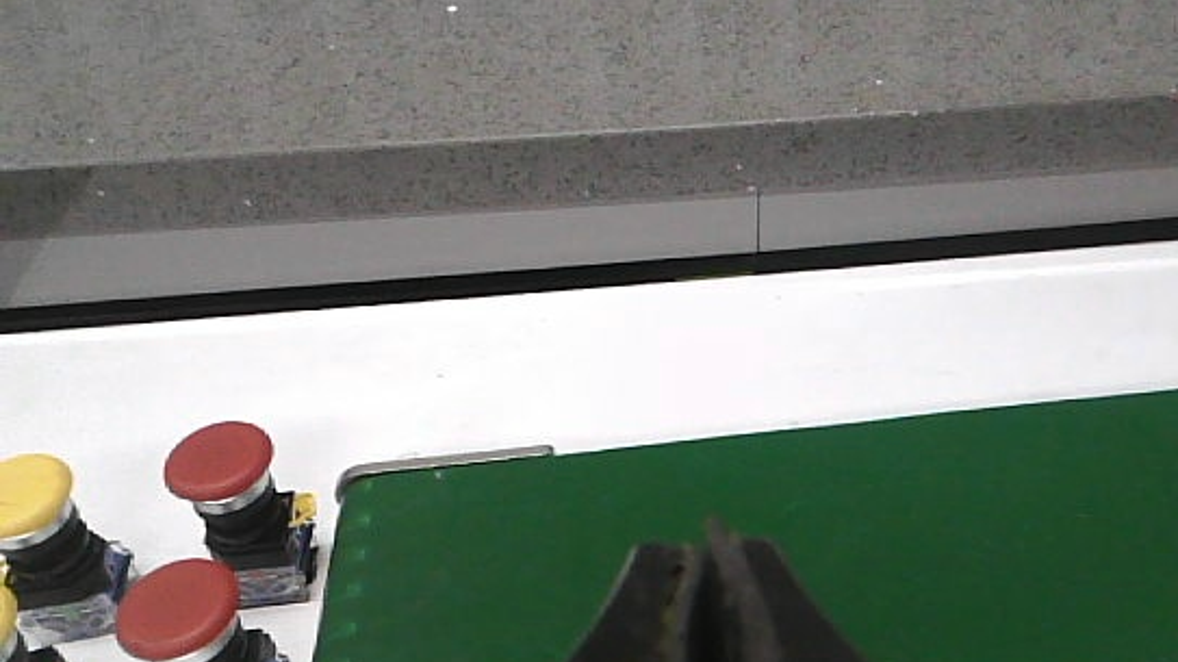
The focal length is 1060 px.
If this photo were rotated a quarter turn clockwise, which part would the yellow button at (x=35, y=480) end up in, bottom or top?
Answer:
top
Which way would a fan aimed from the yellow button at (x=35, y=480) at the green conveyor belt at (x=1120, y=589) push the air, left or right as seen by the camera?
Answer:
right
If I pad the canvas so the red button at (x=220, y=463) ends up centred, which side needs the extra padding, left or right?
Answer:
left
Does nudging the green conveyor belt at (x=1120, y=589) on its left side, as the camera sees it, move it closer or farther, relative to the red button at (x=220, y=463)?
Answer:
farther
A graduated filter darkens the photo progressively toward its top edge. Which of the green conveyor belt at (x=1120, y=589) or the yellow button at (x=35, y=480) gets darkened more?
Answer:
the yellow button
